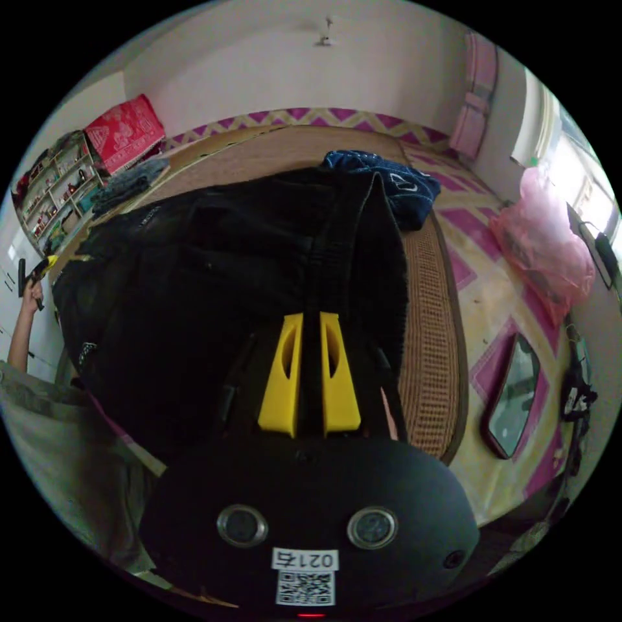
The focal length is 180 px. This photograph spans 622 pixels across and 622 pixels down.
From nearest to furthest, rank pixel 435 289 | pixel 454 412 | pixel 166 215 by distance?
pixel 454 412
pixel 435 289
pixel 166 215

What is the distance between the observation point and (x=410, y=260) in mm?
295

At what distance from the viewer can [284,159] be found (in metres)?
0.54

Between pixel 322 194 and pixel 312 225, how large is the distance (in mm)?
104

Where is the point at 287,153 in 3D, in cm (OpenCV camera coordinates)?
(-11.3, -68.5, 59.0)

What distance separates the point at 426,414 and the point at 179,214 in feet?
2.11

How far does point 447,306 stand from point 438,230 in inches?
8.76

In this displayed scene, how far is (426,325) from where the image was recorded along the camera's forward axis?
23.6 centimetres

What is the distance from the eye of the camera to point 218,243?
0.27 meters

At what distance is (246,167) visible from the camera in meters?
0.51

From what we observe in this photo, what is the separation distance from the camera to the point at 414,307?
250 mm

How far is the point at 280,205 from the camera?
1.052ft

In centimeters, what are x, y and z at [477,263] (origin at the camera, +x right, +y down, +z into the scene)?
(37.3, -12.2, 31.5)

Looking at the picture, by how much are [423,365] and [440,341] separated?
5.1cm

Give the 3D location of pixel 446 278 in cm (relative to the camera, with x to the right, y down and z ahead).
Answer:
(23.6, -6.8, 27.9)

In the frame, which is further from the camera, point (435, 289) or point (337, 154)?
point (337, 154)

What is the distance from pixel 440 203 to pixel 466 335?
457 millimetres

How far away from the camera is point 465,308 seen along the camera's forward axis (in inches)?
10.21

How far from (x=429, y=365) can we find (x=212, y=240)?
0.38 metres

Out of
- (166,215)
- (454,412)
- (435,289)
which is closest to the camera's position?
(454,412)

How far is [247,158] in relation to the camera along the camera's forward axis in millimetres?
586

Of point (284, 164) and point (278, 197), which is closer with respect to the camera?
point (278, 197)

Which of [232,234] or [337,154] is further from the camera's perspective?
[337,154]
